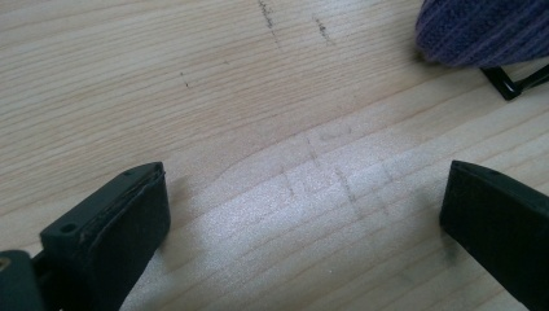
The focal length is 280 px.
closer to camera (the purple beanie located at 482,29 vs the spot at 281,12): The purple beanie located at 482,29.
closer to camera (the spot at 284,141 vs the spot at 99,14): The spot at 284,141.
closer to camera (the spot at 163,198 vs the spot at 286,105): The spot at 163,198.
